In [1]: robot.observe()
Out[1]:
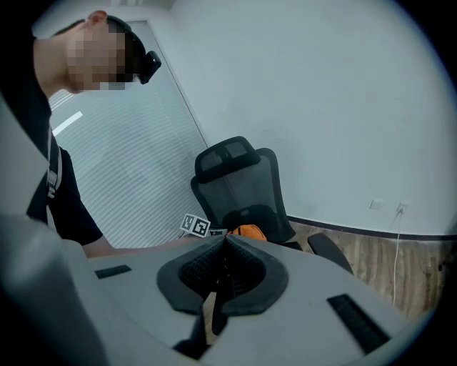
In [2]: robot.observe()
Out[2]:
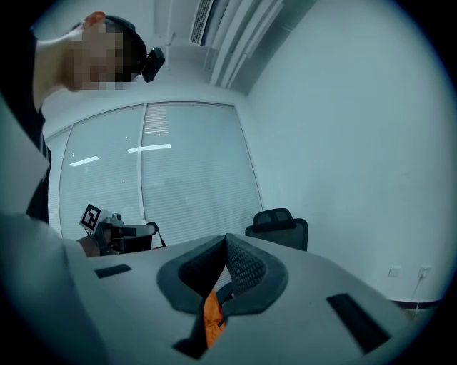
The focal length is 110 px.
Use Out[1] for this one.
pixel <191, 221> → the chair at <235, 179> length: 33.4 cm
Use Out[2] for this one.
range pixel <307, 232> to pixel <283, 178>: 59.1 cm
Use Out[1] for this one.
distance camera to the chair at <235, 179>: 60.7 cm
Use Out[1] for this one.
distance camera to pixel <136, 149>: 45.0 cm
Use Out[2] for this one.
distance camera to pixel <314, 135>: 70.3 cm
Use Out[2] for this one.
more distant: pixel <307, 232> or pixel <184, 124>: pixel <184, 124>
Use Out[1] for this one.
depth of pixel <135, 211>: 45.3 cm
